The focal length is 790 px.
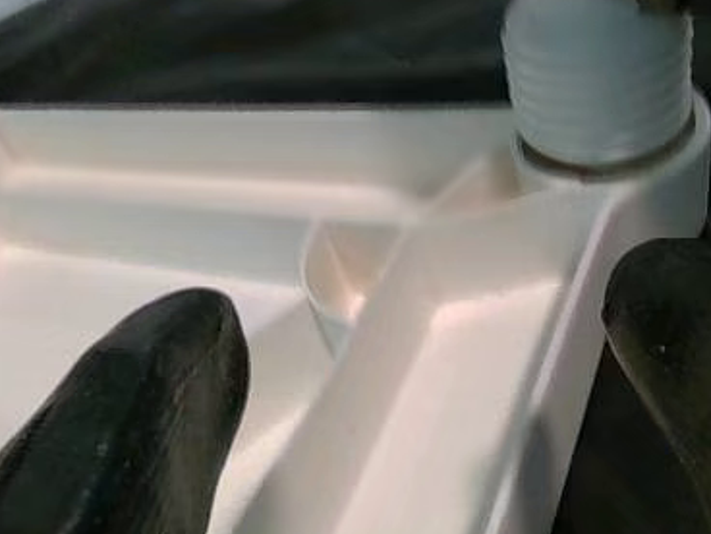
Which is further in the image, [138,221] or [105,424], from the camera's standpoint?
[138,221]

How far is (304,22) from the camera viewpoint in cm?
37.9

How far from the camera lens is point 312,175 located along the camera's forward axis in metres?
0.26

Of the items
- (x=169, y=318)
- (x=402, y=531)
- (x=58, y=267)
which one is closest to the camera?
(x=169, y=318)

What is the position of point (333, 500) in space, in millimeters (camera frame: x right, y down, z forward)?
(-5, 51, 178)

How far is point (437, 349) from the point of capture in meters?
0.20

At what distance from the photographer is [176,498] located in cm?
7.4

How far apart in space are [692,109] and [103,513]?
0.603 ft

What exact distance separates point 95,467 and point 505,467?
0.10 meters

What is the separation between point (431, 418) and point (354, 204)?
0.275ft

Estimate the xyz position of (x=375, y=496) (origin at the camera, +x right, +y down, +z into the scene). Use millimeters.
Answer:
(4, 51, 178)

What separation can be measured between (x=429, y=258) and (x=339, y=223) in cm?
3.8

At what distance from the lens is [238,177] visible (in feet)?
0.91

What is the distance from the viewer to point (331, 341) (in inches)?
8.73

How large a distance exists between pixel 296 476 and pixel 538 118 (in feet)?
0.35

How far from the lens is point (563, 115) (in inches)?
7.56

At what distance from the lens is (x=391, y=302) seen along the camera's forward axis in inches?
7.94

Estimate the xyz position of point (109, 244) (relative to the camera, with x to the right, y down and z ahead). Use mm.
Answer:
(-90, -8, 288)

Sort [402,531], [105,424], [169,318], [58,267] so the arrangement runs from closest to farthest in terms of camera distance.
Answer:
[105,424] → [169,318] → [402,531] → [58,267]

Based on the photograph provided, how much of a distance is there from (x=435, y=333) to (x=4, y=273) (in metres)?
0.19

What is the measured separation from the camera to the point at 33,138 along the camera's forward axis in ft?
1.06

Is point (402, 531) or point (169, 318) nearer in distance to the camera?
point (169, 318)
